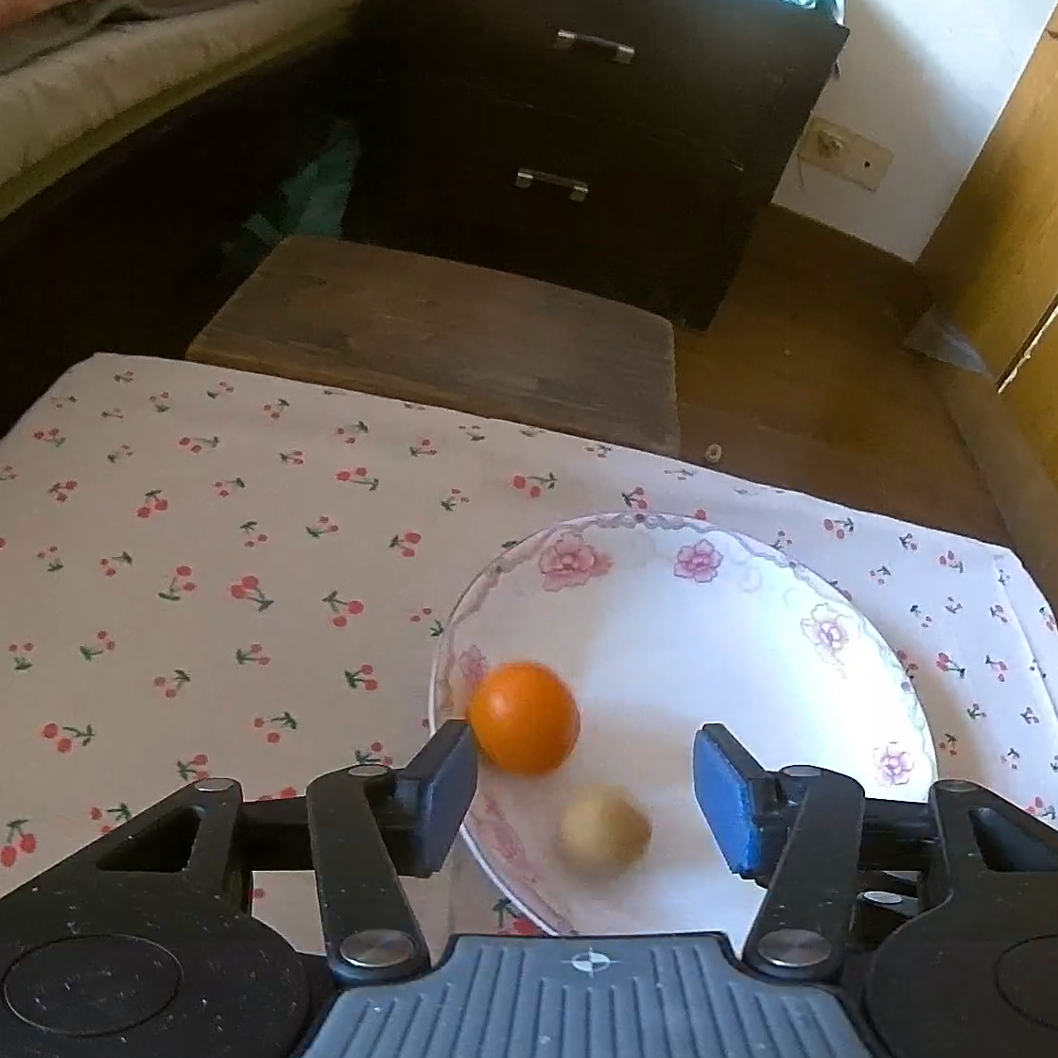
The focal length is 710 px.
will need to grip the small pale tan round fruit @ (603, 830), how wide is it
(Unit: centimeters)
Maybe 2.8 cm.
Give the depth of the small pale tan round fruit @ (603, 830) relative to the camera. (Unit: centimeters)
It's about 20.3 cm away.
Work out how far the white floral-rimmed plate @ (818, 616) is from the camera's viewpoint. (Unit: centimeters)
It's about 28.6 cm away.
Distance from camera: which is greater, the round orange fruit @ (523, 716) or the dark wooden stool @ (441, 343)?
The dark wooden stool, it's more distant.
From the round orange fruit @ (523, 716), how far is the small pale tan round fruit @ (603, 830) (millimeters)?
Roughly 42 mm.
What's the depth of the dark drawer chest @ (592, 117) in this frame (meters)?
Approximately 0.731 m.
